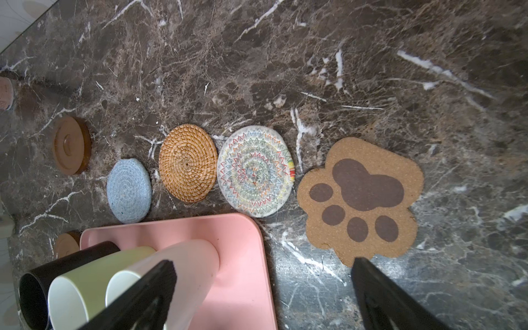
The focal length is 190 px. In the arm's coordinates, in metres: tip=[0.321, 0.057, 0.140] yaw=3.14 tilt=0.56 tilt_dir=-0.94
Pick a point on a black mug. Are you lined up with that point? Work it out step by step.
Black mug: at (101, 250)
Going straight down, the gripper lands at: (302, 209)
Offset right in the image ≈ -0.338 m
Offset up in the image ≈ -0.093 m
Image right, in the arm's axes = (cos(yaw), sin(yaw)) = (cos(3.14), sin(3.14)) = (-1.000, 0.002)
Image up, in the arm's axes = (-sin(yaw), cos(yaw)) = (-0.002, -1.000)
Move = offset right × image right + offset up × image up = -0.338 × (-1.000, 0.002) + (-0.093) × (-0.002, -1.000) = (0.338, 0.092) m
New position = tip + move = (0.321, 0.057) + (0.338, 0.092) = (0.659, 0.149) m
Distance to move = √(0.338² + 0.092²) = 0.350 m
Lined up (within 0.02 m)? 0.350 ≥ 0.02, so no
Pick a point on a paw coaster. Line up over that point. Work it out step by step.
Paw coaster: at (356, 196)
Going straight down, the gripper lands at: (302, 209)
Offset right in the image ≈ 0.056 m
Offset up in the image ≈ 0.018 m
Image right, in the arm's axes = (cos(yaw), sin(yaw)) = (cos(3.14), sin(3.14)) = (-1.000, 0.002)
Image up, in the arm's axes = (-sin(yaw), cos(yaw)) = (-0.002, -1.000)
Move = offset right × image right + offset up × image up = 0.056 × (-1.000, 0.002) + 0.018 × (-0.002, -1.000) = (-0.056, -0.018) m
New position = tip + move = (0.321, 0.057) + (-0.056, -0.018) = (0.265, 0.039) m
Distance to move = √((-0.056)² + (-0.018)²) = 0.059 m
Lined up to begin with (within 0.02 m)? 0.059 ≥ 0.02, so no
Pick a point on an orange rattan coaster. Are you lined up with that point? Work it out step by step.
Orange rattan coaster: at (187, 158)
Going straight down, the gripper lands at: (302, 209)
Offset right in the image ≈ -0.166 m
Offset up in the image ≈ 0.055 m
Image right, in the arm's axes = (cos(yaw), sin(yaw)) = (cos(3.14), sin(3.14)) = (-1.000, 0.002)
Image up, in the arm's axes = (-sin(yaw), cos(yaw)) = (-0.002, -1.000)
Move = offset right × image right + offset up × image up = -0.166 × (-1.000, 0.002) + 0.055 × (-0.002, -1.000) = (0.166, -0.055) m
New position = tip + move = (0.321, 0.057) + (0.166, -0.055) = (0.487, 0.002) m
Distance to move = √(0.166² + (-0.055)²) = 0.175 m
Lined up (within 0.02 m)? 0.175 ≥ 0.02, so no
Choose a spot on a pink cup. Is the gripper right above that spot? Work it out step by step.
Pink cup: at (193, 255)
Going straight down, the gripper lands at: (302, 209)
Offset right in the image ≈ -0.125 m
Offset up in the image ≈ -0.055 m
Image right, in the arm's axes = (cos(yaw), sin(yaw)) = (cos(3.14), sin(3.14)) = (-1.000, 0.002)
Image up, in the arm's axes = (-sin(yaw), cos(yaw)) = (-0.002, -1.000)
Move = offset right × image right + offset up × image up = -0.125 × (-1.000, 0.002) + (-0.055) × (-0.002, -1.000) = (0.125, 0.055) m
New position = tip + move = (0.321, 0.057) + (0.125, 0.055) = (0.446, 0.112) m
Distance to move = √(0.125² + 0.055²) = 0.137 m
Lined up (within 0.02 m)? 0.137 ≥ 0.02, so no
